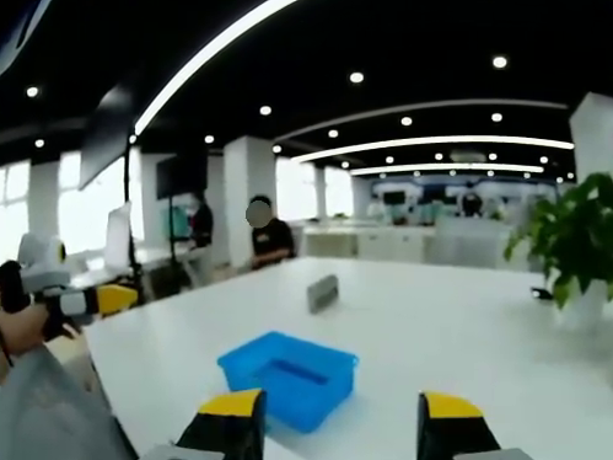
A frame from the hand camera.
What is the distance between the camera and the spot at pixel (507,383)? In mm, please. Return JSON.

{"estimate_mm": 240}

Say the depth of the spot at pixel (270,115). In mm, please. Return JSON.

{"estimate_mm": 3903}

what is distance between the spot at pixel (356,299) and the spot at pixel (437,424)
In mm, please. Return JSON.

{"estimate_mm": 659}

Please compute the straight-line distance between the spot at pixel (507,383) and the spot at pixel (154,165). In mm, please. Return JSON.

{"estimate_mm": 4880}

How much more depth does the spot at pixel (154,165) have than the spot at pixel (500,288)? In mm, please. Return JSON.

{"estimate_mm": 3229}

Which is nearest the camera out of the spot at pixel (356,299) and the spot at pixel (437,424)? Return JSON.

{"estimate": "spot at pixel (437,424)"}

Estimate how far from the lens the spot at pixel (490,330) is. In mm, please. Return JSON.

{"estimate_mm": 409}

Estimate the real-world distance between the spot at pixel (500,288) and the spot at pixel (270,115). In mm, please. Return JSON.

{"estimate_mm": 4030}

